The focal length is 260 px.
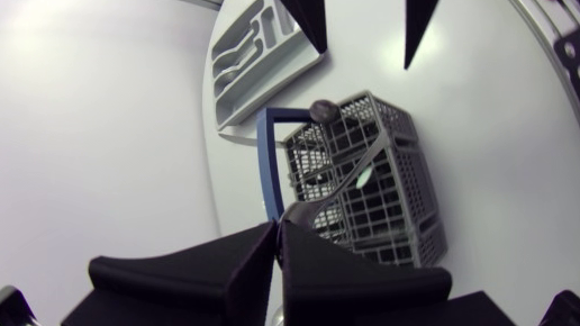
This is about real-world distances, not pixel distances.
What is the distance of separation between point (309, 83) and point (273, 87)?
7.2cm

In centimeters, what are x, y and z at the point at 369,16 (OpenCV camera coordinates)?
(13.8, -25.3, 37.4)

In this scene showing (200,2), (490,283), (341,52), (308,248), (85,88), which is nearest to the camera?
(308,248)

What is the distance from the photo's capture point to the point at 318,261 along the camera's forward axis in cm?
5.8

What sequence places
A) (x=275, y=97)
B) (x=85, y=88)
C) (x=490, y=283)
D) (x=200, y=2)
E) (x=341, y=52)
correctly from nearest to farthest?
(x=490, y=283), (x=341, y=52), (x=275, y=97), (x=85, y=88), (x=200, y=2)

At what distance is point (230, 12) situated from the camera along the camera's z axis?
2.462ft

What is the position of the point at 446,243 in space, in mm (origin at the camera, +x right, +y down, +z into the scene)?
(213, 110, 287)

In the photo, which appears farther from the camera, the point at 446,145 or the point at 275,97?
the point at 275,97

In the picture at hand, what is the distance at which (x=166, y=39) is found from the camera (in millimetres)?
889

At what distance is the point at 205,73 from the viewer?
0.878 m

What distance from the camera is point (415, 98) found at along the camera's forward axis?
32.6 cm

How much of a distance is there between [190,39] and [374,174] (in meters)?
1.054

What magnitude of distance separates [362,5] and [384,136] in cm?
29.7

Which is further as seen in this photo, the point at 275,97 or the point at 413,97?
the point at 275,97

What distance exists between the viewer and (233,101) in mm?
675

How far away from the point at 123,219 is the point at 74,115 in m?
0.367

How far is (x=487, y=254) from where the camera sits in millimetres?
242

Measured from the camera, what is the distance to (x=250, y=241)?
0.077 metres

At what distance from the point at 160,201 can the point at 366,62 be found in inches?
26.29

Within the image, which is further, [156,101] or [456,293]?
[156,101]

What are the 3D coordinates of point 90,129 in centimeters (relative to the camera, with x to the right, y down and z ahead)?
(-61.2, -10.0, 60.2)

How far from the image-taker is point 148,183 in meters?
0.689

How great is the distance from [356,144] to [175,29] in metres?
1.051
